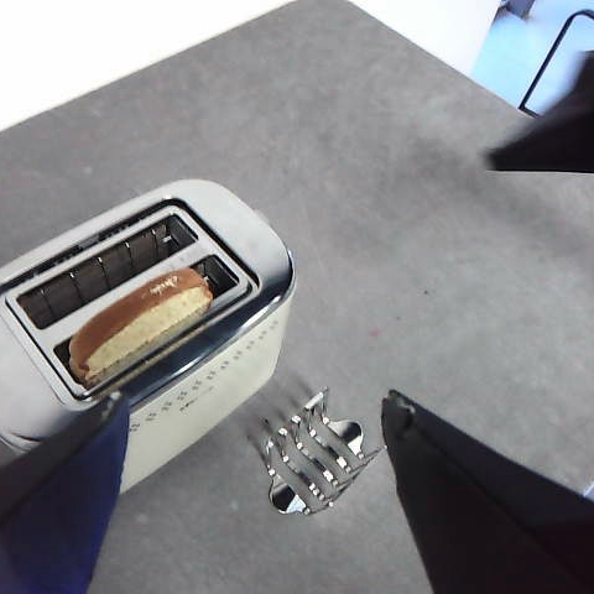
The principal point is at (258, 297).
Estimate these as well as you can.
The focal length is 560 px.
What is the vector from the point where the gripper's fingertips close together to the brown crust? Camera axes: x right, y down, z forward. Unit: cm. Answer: (-6.2, -3.3, 23.3)
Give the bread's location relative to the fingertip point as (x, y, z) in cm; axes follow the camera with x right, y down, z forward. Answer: (-9.2, 0.0, 22.3)
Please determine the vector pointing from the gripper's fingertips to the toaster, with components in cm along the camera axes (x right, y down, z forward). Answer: (-17.5, -0.8, 26.6)
